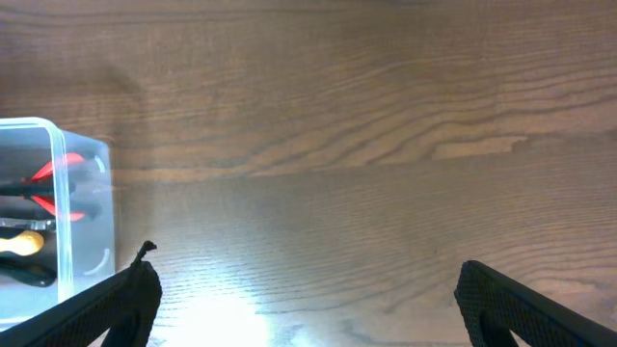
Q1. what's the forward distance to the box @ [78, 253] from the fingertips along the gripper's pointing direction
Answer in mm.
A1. About 167 mm

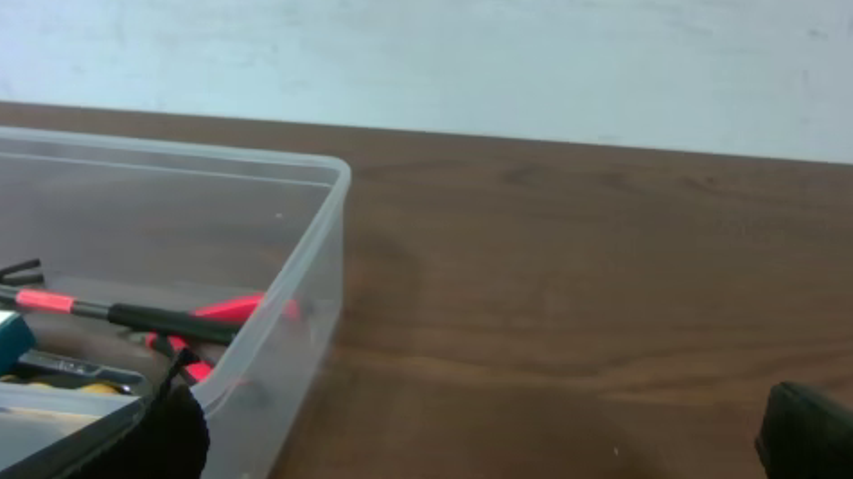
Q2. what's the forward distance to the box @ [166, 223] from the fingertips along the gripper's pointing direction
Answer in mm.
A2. About 248 mm

